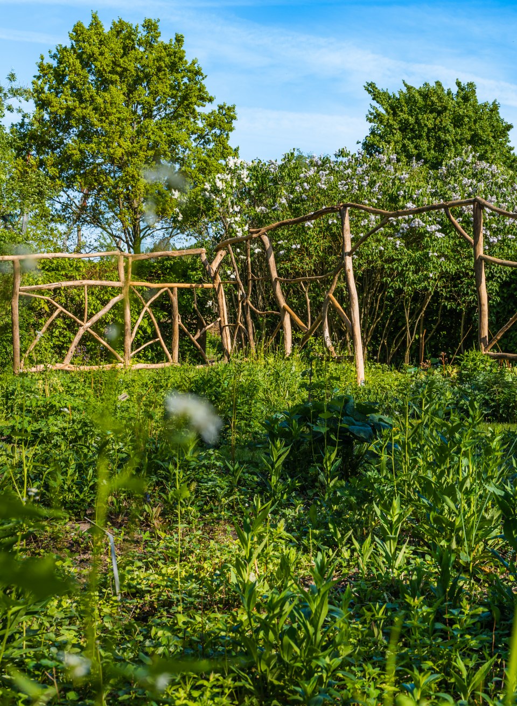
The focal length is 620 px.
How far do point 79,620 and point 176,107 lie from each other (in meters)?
24.6

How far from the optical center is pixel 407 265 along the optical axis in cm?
1084

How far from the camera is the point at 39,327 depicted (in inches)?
420

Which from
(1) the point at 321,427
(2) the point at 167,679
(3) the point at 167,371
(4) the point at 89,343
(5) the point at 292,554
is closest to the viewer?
(2) the point at 167,679

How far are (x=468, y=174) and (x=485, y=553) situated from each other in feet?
40.5

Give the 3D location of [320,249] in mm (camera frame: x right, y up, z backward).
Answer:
(1144, 1928, -11430)

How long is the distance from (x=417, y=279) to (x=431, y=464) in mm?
8555

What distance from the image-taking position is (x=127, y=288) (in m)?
0.67

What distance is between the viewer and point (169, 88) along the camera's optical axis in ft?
78.4

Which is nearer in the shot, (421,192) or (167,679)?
(167,679)

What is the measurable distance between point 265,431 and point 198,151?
21284mm

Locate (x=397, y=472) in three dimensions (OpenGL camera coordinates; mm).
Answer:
(691, -596, -3070)

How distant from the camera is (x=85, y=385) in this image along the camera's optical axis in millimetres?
6547

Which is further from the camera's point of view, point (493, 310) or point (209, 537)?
point (493, 310)

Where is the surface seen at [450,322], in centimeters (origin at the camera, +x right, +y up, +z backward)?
(366, 59, -1174)

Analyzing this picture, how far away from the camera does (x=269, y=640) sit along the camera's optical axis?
1.60m

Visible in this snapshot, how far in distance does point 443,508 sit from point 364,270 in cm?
956

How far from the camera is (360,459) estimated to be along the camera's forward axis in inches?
142

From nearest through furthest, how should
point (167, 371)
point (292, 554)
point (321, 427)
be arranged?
point (292, 554), point (321, 427), point (167, 371)

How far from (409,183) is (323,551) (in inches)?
410

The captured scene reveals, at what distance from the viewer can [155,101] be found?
23.9 meters

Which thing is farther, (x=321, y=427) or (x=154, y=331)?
(x=154, y=331)

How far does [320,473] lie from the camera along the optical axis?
125 inches
